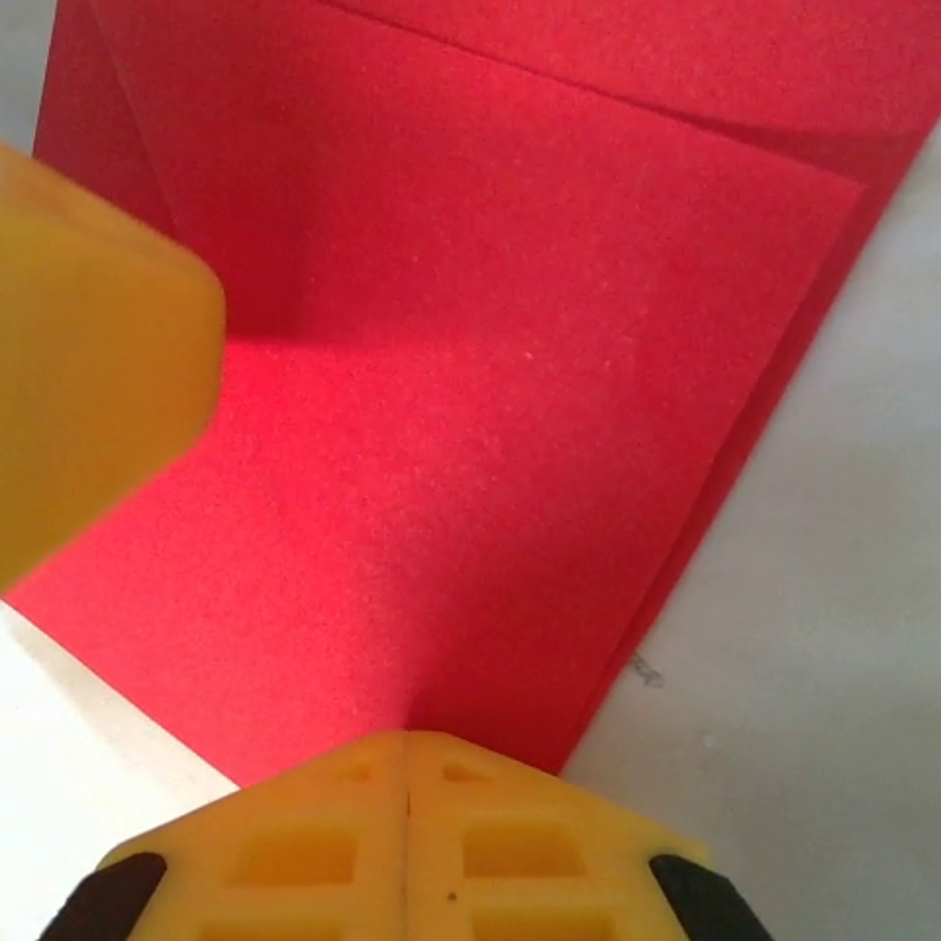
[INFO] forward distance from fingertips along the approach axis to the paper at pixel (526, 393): 6 millimeters
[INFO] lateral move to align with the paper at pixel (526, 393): 11 millimeters right
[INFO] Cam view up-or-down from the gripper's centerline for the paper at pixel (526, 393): up
